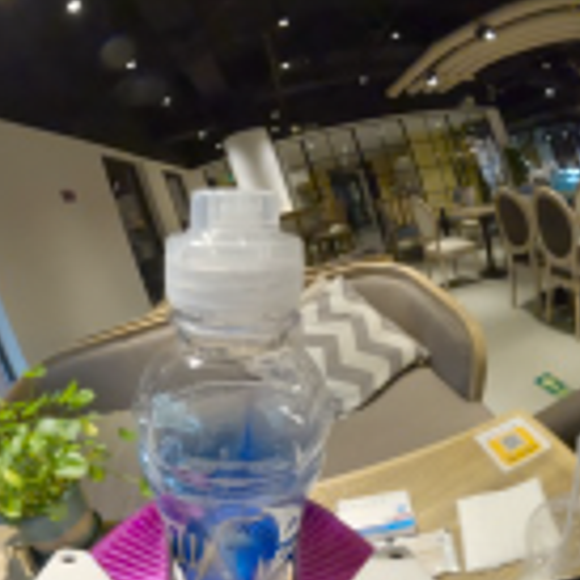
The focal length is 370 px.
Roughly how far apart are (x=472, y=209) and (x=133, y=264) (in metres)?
3.66

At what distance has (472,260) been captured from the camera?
4679mm

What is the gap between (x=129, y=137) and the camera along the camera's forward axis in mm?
3699

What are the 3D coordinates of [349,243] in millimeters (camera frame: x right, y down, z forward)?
(860, -685, 5271)

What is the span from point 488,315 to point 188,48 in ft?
11.64

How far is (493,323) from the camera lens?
2.61 meters

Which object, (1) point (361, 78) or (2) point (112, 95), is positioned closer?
(2) point (112, 95)

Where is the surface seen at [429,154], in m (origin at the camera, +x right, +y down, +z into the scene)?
(2.532, -2.473, 5.928)

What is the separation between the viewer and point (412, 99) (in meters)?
5.39

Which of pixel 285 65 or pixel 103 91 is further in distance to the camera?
pixel 285 65

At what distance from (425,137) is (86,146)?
537.1cm

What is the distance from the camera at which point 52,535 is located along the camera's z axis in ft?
1.16

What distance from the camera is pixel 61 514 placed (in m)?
0.35

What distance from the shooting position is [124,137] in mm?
3609

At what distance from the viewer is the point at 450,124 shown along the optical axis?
19.131 ft

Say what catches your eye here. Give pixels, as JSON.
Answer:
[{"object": "bottle", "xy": [234, 412]}]

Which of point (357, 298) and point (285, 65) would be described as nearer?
point (357, 298)

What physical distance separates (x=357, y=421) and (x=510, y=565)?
0.75 m
